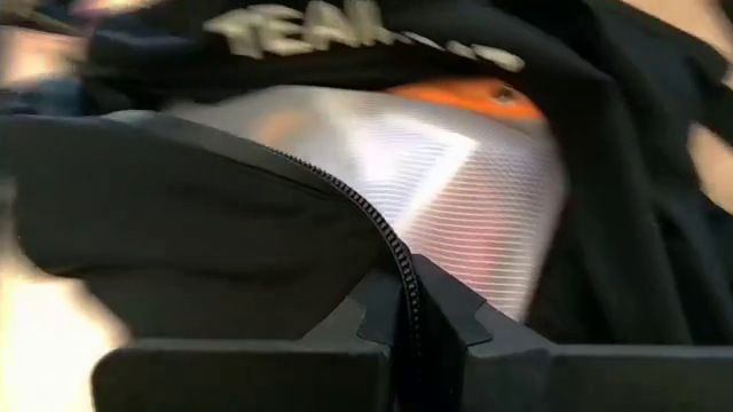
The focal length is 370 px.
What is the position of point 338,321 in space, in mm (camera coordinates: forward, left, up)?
(66, 6, -20)

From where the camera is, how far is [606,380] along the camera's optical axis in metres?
0.035

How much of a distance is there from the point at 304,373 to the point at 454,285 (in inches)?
2.08

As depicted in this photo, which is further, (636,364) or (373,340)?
(373,340)

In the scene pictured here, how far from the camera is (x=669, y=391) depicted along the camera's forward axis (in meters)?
0.035

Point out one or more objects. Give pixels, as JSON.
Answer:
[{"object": "shiny silver pouch", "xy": [470, 183]}]

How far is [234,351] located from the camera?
3.4cm

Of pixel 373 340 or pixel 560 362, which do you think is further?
pixel 373 340

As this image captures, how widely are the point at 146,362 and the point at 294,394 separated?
0.047 feet

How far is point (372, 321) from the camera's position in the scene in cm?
6.6

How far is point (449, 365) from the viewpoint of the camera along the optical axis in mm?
65

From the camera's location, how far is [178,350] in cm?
3.4

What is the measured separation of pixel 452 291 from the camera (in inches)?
3.09

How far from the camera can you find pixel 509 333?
0.201 ft

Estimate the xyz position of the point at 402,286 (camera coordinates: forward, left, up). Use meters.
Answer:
(0.086, -0.008, -0.018)

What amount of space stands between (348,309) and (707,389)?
0.165 feet

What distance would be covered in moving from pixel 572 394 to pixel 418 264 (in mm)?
59
